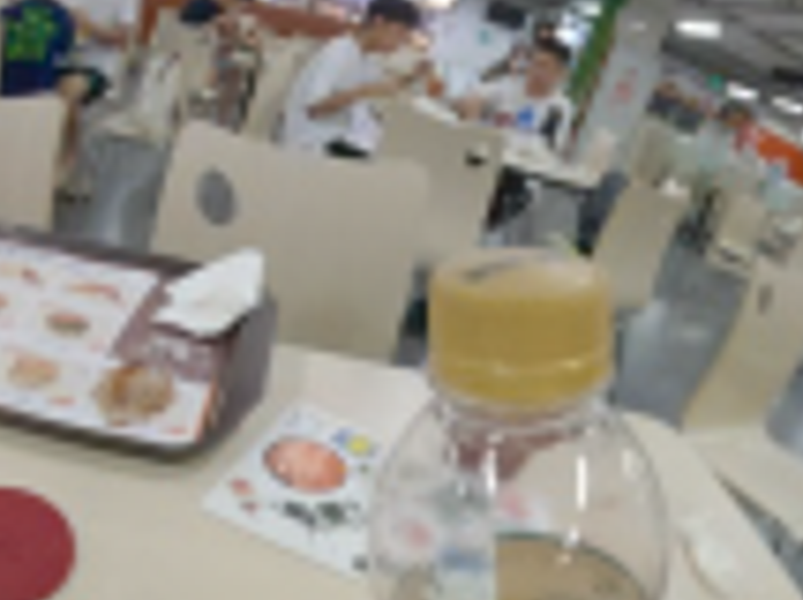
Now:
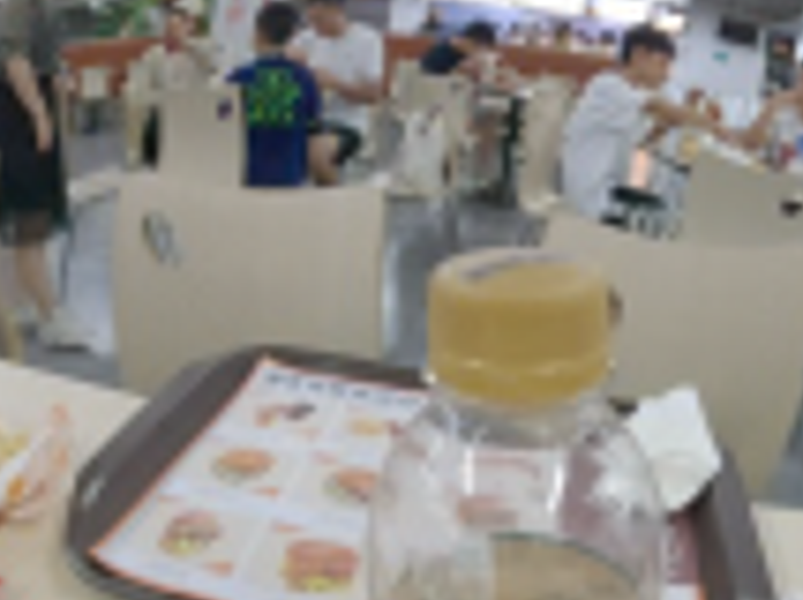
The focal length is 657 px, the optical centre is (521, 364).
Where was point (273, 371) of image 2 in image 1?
out of view
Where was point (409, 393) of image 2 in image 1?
[44, 252]
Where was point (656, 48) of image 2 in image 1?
[397, 18]
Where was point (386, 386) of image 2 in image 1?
[30, 246]
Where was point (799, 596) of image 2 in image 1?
[307, 408]
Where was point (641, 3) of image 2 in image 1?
out of view
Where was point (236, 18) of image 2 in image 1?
out of view
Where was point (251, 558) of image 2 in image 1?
out of view
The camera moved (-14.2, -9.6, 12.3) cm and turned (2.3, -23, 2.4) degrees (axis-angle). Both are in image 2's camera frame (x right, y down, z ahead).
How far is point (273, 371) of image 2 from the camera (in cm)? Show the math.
Same point in image 1: out of view, so can't triangulate
Depth by eye: about 53.6 cm
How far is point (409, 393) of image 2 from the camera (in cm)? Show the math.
Same point in image 1: (44, 252)
Lens distortion: too large to triangulate
Depth by eye: about 53.3 cm
